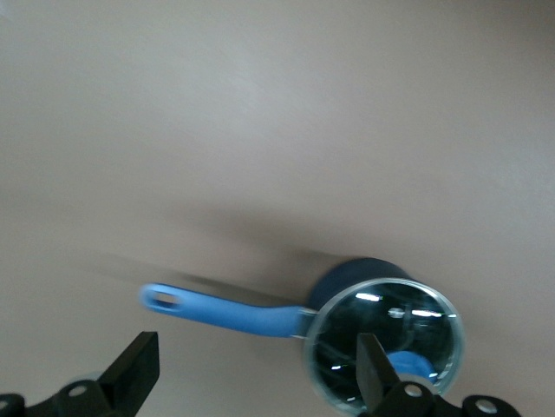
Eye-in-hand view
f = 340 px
Of the two, pixel (x=394, y=387) and pixel (x=33, y=70), the farther is pixel (x=33, y=70).
Of the two, pixel (x=191, y=340) and pixel (x=114, y=72), the farther is pixel (x=191, y=340).
In the real scene, pixel (x=191, y=340) and pixel (x=114, y=72) are separated by 0.343 m, point to point.
Taking depth into account, pixel (x=394, y=387) and pixel (x=33, y=70) are 0.470 m apart.
Relative to the camera, pixel (x=97, y=175) sits at a depth of 0.401 m.
